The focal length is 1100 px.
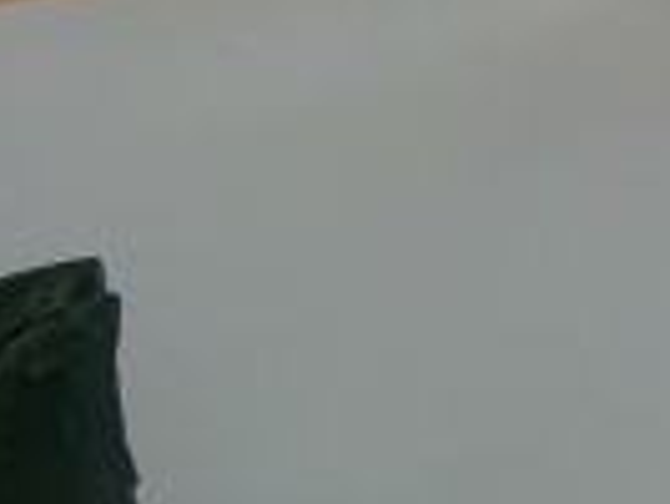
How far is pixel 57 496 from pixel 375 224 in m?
0.200

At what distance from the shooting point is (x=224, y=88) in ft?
1.132

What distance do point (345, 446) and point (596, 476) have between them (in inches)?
1.98

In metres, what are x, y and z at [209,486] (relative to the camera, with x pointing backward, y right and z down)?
(-0.219, -0.023, 0.045)

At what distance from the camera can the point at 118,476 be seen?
0.296 ft

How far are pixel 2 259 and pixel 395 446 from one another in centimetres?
11.9

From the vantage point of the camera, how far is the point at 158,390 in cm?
24.2

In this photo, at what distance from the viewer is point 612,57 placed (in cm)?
33.5

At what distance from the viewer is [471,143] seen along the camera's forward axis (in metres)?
0.304

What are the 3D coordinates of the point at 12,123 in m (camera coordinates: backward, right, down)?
(-0.338, -0.089, -0.037)

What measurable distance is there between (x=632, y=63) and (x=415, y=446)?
0.168 metres

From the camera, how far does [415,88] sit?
1.088 feet

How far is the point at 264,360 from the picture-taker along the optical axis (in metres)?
0.245

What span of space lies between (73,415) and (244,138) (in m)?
0.238

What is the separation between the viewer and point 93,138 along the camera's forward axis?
0.327m

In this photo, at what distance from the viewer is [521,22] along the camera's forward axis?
0.362 metres

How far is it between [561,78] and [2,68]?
174 mm

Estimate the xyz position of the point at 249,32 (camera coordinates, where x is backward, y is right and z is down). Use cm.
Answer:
(-37.3, -2.6, -7.2)
